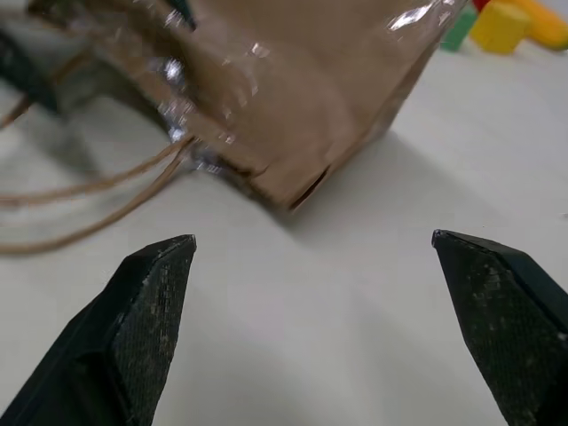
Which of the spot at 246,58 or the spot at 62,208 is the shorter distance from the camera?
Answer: spot at 62,208
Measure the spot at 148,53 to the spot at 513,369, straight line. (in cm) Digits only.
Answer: 19.2
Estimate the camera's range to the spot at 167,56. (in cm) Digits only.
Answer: 17.9
